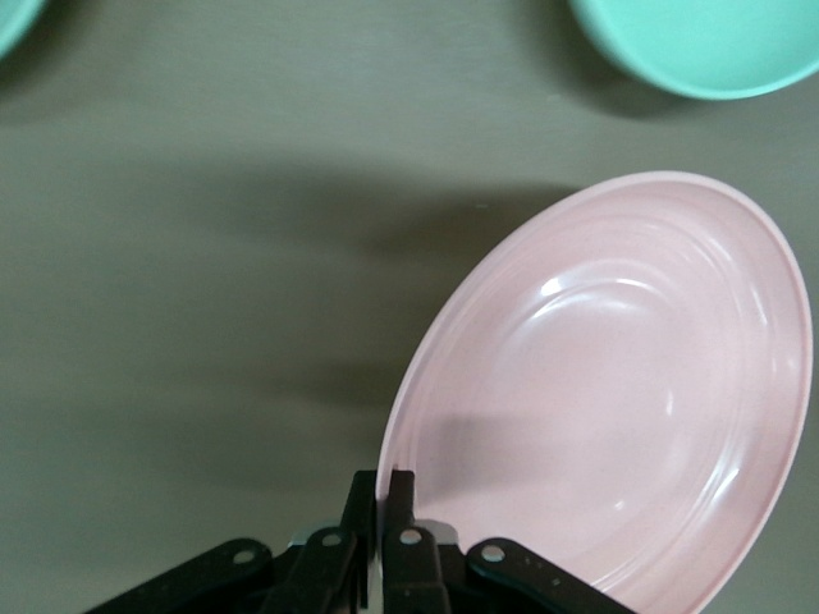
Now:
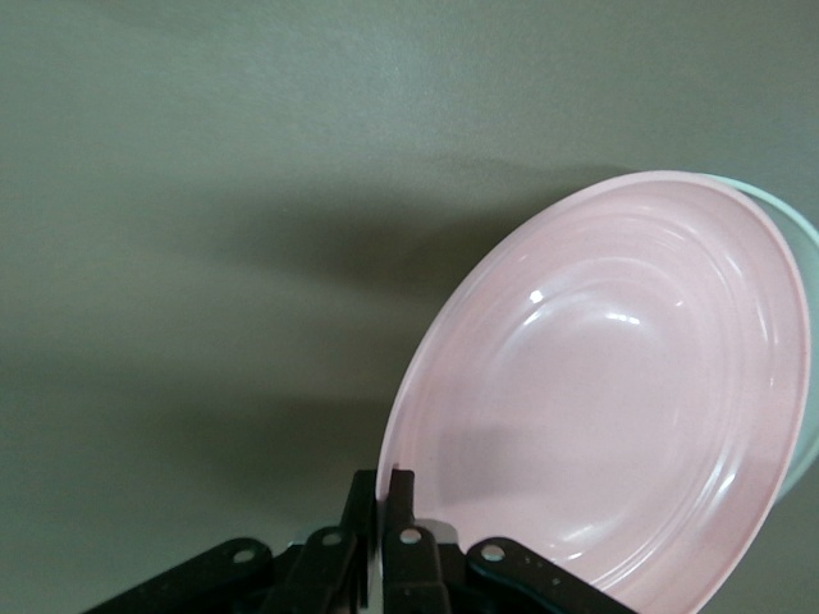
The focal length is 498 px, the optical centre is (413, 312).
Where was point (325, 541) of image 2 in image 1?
on the gripper
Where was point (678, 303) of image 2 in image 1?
out of view
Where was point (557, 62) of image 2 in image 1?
out of view
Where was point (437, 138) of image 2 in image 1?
out of view
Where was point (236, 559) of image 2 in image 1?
on the gripper
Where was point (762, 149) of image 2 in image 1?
out of view
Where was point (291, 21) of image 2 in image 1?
out of view
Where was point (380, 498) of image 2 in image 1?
on the gripper
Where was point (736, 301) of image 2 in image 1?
out of view
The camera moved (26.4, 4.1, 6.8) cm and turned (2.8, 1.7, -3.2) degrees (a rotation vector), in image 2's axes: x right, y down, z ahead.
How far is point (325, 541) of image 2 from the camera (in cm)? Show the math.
In image 1: it moves with the camera, so can't triangulate
Depth ≈ 11.6 cm
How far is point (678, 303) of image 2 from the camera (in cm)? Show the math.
In image 1: out of view, so can't triangulate
Depth ≈ 18.6 cm
